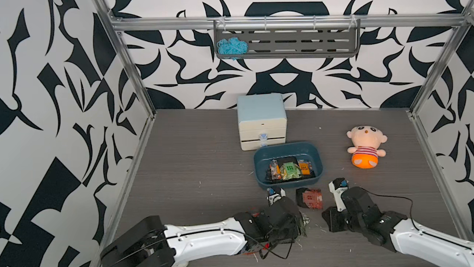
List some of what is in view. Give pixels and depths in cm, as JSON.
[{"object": "teal plastic storage box", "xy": [297, 149], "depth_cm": 106.1}, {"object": "blue white drawer box", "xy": [262, 117], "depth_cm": 98.5}, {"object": "pink plush doll", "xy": [366, 140], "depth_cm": 102.6}]
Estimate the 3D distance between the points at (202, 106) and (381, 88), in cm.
78.5
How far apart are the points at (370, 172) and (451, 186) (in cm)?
32.1
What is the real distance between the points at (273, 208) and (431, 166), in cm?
74.3
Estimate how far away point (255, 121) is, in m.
0.990
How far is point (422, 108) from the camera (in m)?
1.228
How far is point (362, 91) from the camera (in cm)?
119.5
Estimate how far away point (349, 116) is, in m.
1.227
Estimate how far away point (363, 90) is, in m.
1.193
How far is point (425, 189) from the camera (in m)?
0.986
